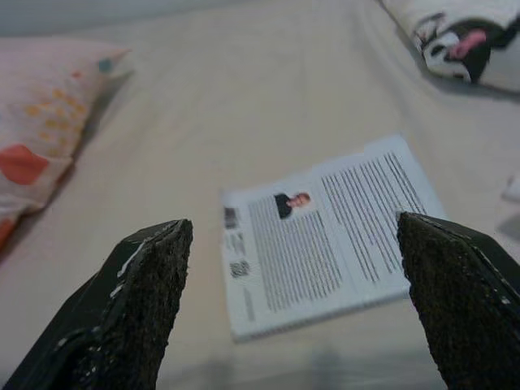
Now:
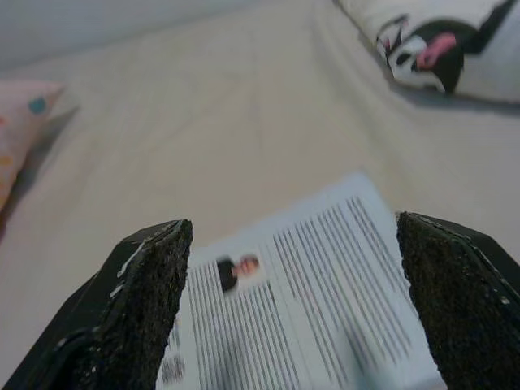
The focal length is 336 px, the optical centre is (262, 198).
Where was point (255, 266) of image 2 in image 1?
[307, 200]
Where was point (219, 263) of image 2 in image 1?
[277, 196]
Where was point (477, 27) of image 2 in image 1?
[504, 26]
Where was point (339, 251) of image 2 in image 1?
[376, 192]
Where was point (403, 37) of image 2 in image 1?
[438, 32]
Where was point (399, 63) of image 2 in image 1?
[433, 54]
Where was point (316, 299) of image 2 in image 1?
[356, 224]
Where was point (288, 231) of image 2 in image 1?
[334, 177]
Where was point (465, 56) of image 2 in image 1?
[492, 51]
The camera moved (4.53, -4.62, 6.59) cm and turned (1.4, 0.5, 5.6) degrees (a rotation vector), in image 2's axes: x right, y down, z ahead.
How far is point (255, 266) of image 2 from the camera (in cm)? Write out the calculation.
Same point in image 1: (307, 200)
Lens distortion: small
Corrected for the turn = (307, 200) rotated by (-1.4, -0.5, -5.6) degrees = (304, 204)
Disparity in y = 204 - 266 = -62 px
Pixels from centre = 204 - 198 = 6 px
Depth = (focal length * move down - pixels from centre * move ahead) / disparity = (336 * (-4.62) - 6 * 6.59) / (-62) = (-1552.32 - 39.54) / (-62) = -1591.86 / (-62) = 25.7 cm
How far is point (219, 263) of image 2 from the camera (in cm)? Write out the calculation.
Same point in image 1: (277, 196)
Lens distortion: small
Corrected for the turn = (277, 196) rotated by (-1.4, -0.5, -5.6) degrees = (274, 203)
Disparity in y = 203 - 263 = -60 px
Pixels from centre = 203 - 198 = 5 px
Depth = (focal length * move down - pixels from centre * move ahead) / disparity = (336 * (-4.62) - 5 * 6.59) / (-60) = (-1552.32 - 32.95) / (-60) = -1585.27 / (-60) = 26.4 cm
